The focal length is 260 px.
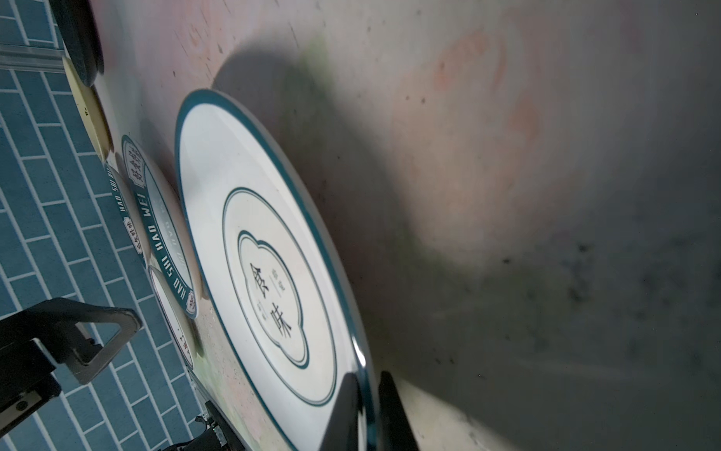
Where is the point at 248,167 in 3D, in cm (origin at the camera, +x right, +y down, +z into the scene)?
(-4.8, -2.3, 11.5)

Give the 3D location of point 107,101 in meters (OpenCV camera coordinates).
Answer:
(-0.354, -0.161, 0.380)

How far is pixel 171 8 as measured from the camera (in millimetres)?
150

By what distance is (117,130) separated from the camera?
1.281 ft

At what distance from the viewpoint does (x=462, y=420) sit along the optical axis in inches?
3.20

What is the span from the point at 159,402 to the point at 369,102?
3.034ft

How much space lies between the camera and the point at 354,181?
0.281 feet

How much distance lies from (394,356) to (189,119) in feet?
0.44

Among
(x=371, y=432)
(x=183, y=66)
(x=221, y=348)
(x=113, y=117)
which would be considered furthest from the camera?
(x=113, y=117)

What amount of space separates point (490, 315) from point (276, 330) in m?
0.13

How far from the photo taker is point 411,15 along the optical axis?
6.1 centimetres

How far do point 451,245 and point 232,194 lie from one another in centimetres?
11.4

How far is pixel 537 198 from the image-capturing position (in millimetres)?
53

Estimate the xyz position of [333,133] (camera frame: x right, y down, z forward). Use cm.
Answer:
(-0.9, -2.8, 8.7)

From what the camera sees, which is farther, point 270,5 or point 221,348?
point 221,348

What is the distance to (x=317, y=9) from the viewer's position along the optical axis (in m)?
0.08

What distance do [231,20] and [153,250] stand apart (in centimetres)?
34.6

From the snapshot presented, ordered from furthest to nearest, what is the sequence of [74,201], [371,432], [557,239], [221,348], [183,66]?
1. [74,201]
2. [221,348]
3. [183,66]
4. [371,432]
5. [557,239]

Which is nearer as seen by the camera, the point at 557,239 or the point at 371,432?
the point at 557,239

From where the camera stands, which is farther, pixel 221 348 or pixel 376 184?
pixel 221 348

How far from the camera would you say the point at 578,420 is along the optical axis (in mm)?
58

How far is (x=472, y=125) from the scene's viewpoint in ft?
0.19
